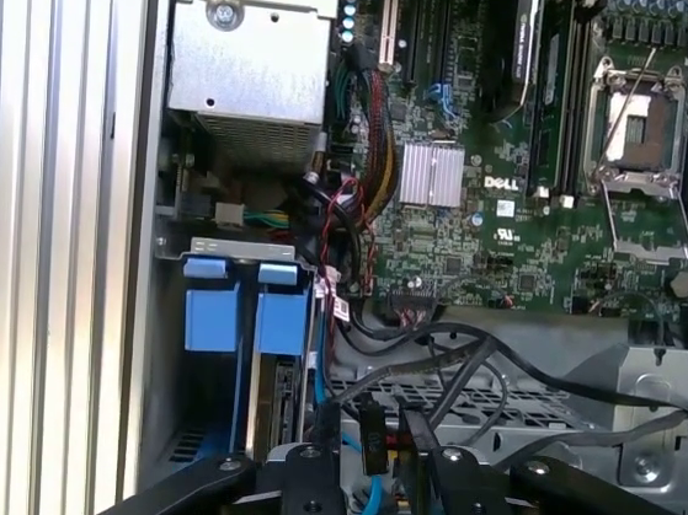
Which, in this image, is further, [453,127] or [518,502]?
[453,127]

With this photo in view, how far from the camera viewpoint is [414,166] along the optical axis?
346mm

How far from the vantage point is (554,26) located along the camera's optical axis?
34.8 cm

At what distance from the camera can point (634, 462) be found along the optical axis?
0.949 ft

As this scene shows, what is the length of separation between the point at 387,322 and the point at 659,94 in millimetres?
268

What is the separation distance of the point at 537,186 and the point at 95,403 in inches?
14.02

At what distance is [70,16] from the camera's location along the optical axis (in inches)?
13.45

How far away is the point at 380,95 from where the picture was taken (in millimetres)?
280

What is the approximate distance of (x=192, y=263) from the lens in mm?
200

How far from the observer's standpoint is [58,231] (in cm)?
34.1

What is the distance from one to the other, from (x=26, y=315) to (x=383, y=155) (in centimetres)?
27.5

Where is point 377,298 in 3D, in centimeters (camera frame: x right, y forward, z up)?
(2.4, 35.1, -2.9)

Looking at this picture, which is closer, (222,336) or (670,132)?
(222,336)

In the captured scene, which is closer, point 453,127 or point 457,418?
point 457,418

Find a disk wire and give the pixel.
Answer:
(371,436)

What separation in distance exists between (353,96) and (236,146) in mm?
118

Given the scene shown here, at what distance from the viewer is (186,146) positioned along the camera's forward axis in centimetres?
22.1

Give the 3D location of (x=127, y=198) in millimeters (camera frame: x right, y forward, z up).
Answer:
(-157, 349, 43)
